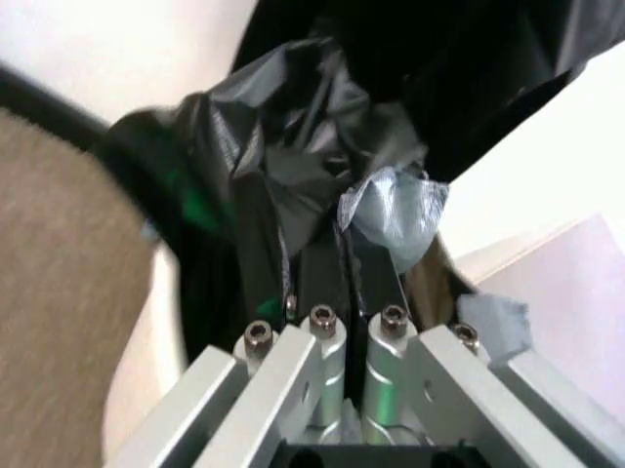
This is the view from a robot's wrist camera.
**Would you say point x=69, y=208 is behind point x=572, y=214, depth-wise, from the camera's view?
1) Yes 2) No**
2) No

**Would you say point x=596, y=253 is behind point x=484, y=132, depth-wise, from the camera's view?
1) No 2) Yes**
2) Yes

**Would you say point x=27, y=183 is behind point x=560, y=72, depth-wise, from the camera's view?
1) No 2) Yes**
2) Yes

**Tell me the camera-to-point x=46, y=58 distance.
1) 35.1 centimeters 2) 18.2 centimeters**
1) 35.1 centimeters

